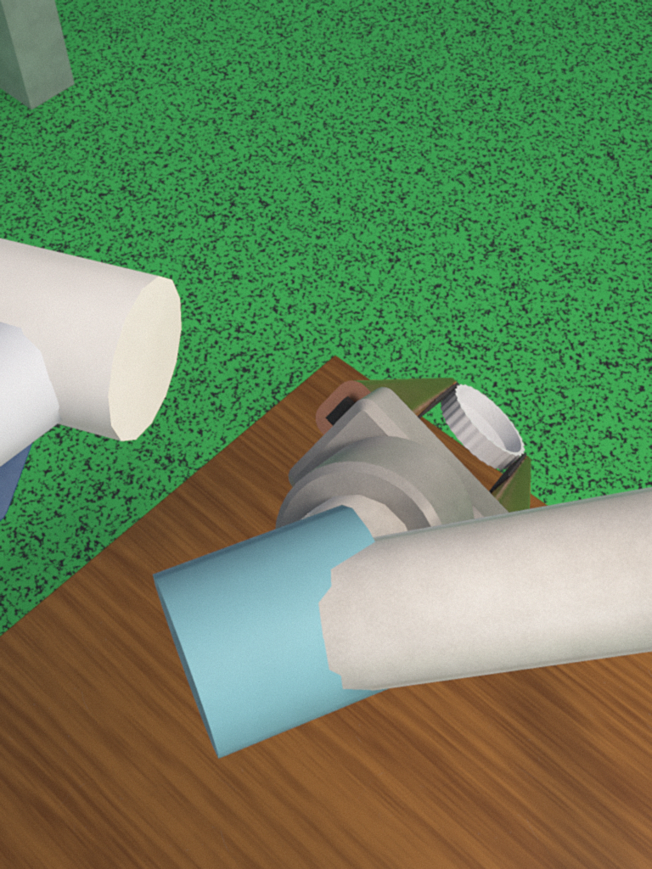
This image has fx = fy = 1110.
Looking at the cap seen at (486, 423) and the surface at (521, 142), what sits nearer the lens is the cap seen at (486, 423).
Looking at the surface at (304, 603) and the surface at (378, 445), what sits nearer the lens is the surface at (304, 603).
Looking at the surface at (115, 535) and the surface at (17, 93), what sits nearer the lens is the surface at (115, 535).
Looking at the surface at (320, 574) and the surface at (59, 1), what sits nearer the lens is the surface at (320, 574).
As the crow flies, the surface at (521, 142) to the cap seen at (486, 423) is 2.1 m.
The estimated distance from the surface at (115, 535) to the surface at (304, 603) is 1.7 m.
